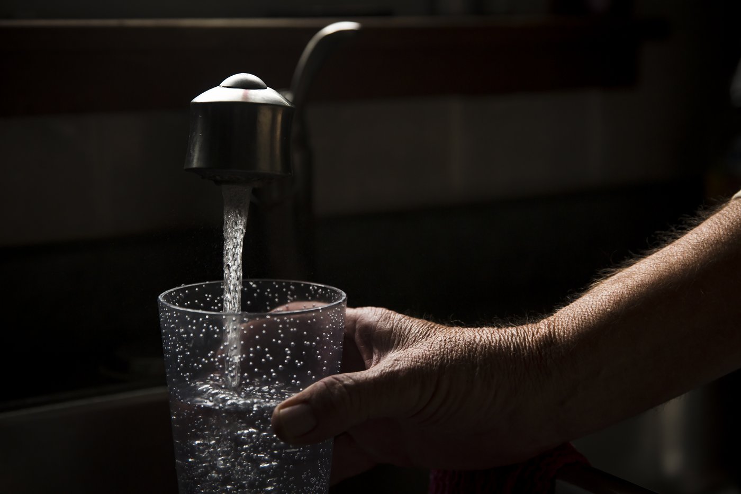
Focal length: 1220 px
Query: Hey, which is nearer the camera, pixel (x=14, y=344) or the clear glass tumbler at (x=246, y=382)?
Result: the clear glass tumbler at (x=246, y=382)
Query: Hey, which is nearer the camera, pixel (x=151, y=361) or the faucet spout at (x=241, y=133)?
Result: the faucet spout at (x=241, y=133)
Query: Hey, which is nearer the camera, pixel (x=733, y=321) or pixel (x=257, y=91)?
Result: pixel (x=257, y=91)
Query: Kindly provide the distance between pixel (x=733, y=321) and the clear glass tumbler at (x=246, y=382).
Result: approximately 297 mm
Query: Tell me how far it is between pixel (x=257, y=91) and the faucet spout at (x=241, y=133).
Result: approximately 24 mm
